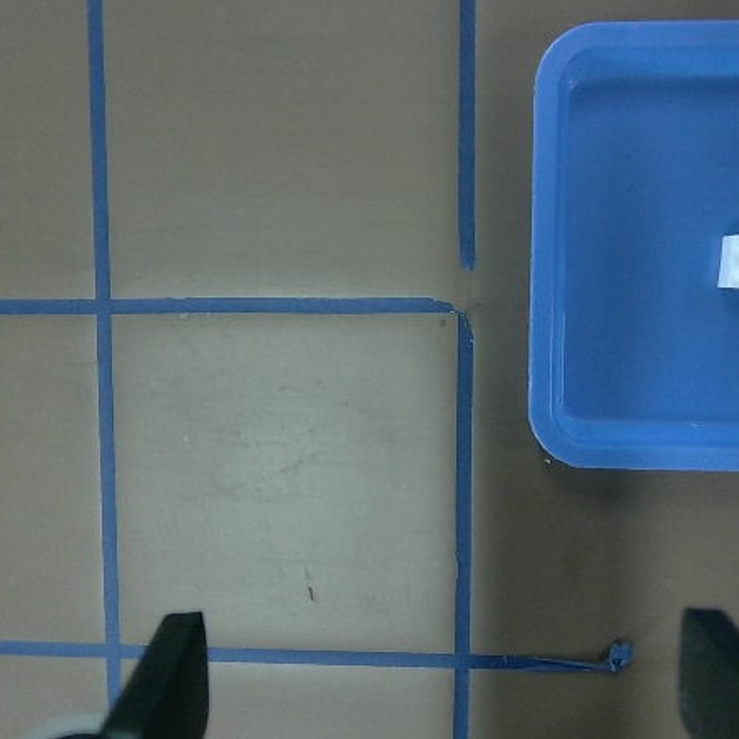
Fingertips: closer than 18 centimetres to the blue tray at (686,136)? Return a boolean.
False
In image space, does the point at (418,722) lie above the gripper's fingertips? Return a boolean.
False
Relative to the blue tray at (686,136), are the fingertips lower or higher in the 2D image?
Lower
